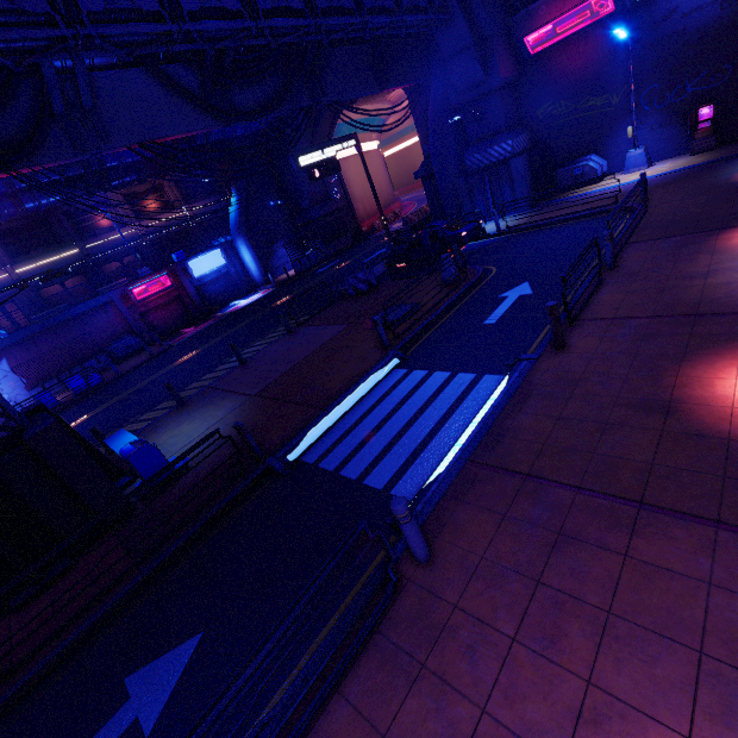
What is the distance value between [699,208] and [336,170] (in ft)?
55.2

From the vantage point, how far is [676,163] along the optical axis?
1799 cm

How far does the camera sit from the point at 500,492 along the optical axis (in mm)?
5584

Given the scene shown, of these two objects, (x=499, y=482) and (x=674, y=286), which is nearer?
(x=499, y=482)

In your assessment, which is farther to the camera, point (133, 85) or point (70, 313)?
point (70, 313)

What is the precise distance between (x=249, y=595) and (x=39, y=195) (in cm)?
2777

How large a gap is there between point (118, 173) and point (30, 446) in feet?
80.6

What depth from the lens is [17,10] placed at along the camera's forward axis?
796 cm

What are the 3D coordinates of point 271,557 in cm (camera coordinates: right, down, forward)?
(-164, 319, 640)

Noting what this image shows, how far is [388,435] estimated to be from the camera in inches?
322

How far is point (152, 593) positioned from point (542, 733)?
6.40 metres

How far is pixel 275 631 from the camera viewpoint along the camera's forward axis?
3.61 meters

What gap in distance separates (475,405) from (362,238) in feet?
109

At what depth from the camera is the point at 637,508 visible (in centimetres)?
462

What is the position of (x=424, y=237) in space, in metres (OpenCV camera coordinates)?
(2.68, -6.38, 18.58)

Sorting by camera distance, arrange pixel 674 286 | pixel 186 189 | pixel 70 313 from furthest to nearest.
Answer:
pixel 186 189
pixel 70 313
pixel 674 286

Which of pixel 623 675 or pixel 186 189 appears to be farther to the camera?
pixel 186 189

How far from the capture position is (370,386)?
10.3 metres

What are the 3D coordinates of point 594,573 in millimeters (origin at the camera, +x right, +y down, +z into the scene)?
(2490, 2257, 4186)

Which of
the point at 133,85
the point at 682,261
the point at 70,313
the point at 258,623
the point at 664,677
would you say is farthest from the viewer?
the point at 70,313

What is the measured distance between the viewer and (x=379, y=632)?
177 inches

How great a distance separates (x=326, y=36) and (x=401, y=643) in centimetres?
1838

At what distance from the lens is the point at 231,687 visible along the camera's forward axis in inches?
130
